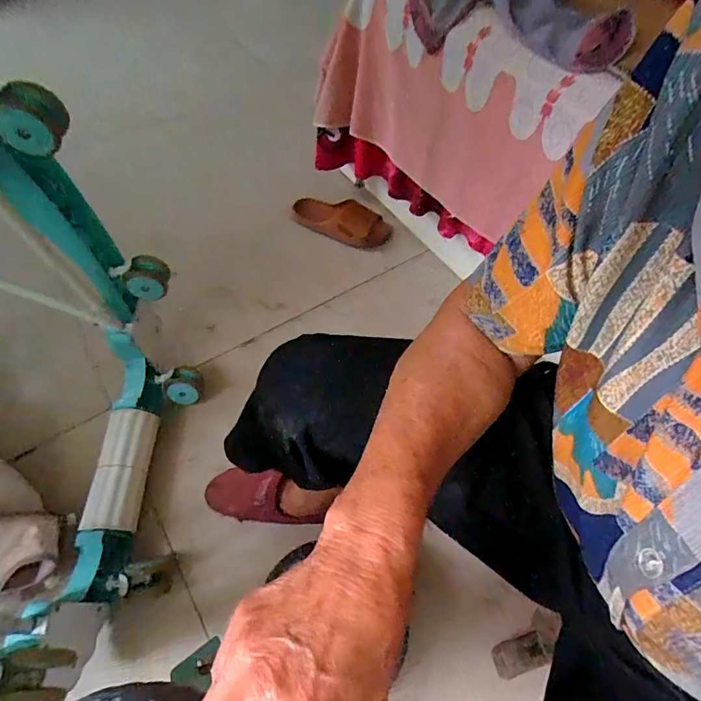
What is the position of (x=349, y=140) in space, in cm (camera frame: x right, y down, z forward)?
(-0.2, -48.8, 102.0)

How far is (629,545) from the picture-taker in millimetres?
258

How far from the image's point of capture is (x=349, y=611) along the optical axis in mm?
208

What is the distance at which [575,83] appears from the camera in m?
0.579

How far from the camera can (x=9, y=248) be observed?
0.543 meters

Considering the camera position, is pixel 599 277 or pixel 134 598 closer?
pixel 599 277

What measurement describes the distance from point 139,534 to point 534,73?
86.9 centimetres

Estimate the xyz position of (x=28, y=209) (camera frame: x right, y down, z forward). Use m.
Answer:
(-0.394, -0.173, 0.539)

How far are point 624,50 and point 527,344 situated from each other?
1.726ft

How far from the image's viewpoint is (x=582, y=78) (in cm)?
57.8

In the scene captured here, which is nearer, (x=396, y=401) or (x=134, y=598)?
(x=396, y=401)

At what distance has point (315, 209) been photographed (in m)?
1.023

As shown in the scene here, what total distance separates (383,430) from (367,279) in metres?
0.715

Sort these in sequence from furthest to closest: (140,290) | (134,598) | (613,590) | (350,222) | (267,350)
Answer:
(350,222) → (267,350) → (140,290) → (134,598) → (613,590)

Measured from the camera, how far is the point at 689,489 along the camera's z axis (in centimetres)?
21.7

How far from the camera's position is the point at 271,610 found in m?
0.216

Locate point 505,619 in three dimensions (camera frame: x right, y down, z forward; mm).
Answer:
(224, 389, 636)

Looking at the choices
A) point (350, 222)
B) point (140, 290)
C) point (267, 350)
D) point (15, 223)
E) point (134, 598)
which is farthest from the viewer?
point (350, 222)

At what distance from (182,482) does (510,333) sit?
60.5cm

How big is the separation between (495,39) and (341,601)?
77.0 cm

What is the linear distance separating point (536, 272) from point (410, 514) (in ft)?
0.538

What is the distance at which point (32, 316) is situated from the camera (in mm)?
740

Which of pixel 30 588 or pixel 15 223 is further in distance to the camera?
pixel 30 588
